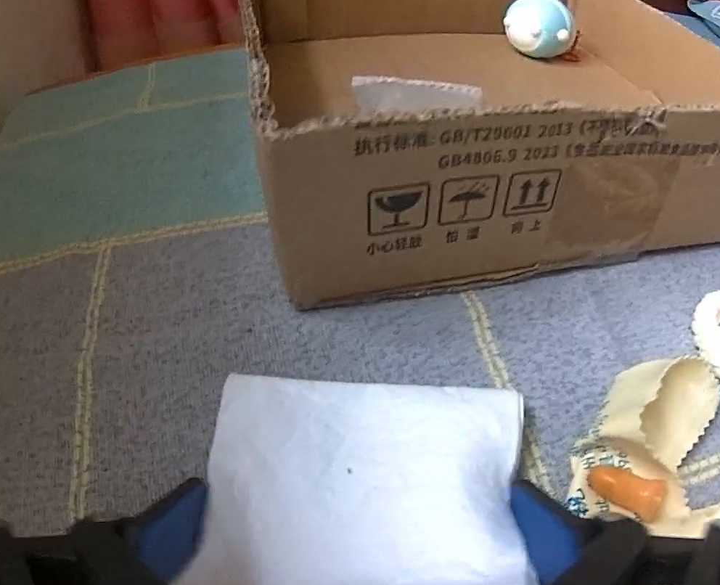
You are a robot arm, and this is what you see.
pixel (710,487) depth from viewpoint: 15.3 cm
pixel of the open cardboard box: (512,191)
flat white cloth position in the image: (367,453)
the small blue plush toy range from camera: 31.9 cm
